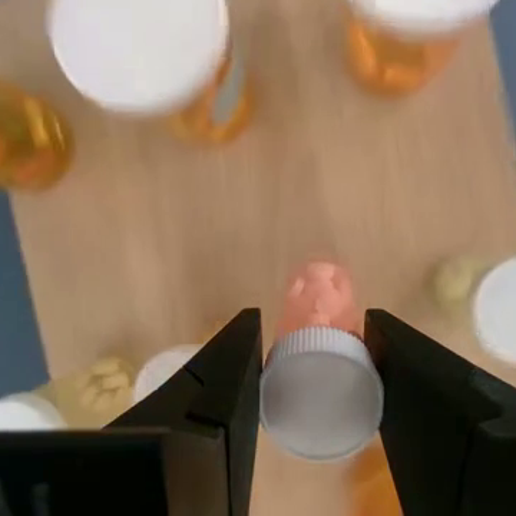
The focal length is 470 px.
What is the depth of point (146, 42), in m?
0.118
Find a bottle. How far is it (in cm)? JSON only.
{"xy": [145, 52], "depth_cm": 11.9}
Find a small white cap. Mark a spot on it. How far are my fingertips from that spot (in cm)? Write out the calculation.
Where the fingertips would meet: at (328, 337), depth: about 10.9 cm
Small white cap: at (320, 413), depth: about 8.7 cm
Forward = object depth - fingertip depth = 8.7 - 10.9 = -2.2 cm
Right of the fingertips: about -0.4 cm
Down from the fingertips: about 1.1 cm
Total distance = sqrt(forward^2 + right^2 + down^2) = sqrt((-2.2)^2 + (-0.4)^2 + 1.1^2) = 2.5 cm
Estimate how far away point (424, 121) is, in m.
0.177
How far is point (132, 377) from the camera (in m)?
0.186
